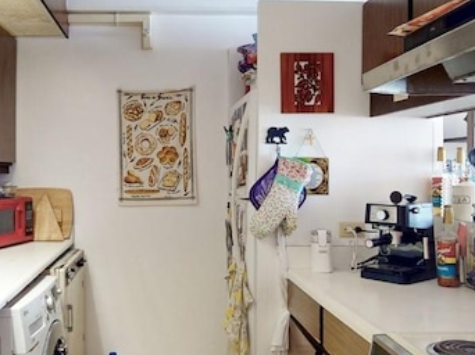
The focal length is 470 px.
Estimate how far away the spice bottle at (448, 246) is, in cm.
177.6
